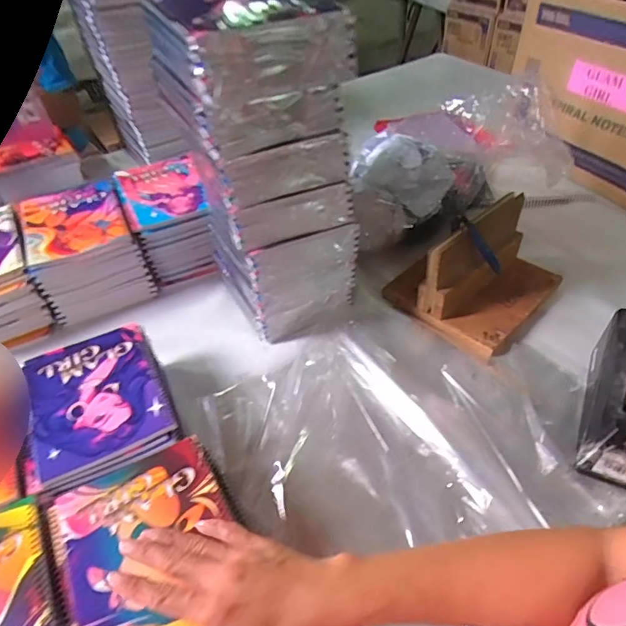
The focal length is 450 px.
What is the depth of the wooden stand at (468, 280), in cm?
68.2
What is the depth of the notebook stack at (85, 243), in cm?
76.3
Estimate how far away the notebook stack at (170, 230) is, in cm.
80.3
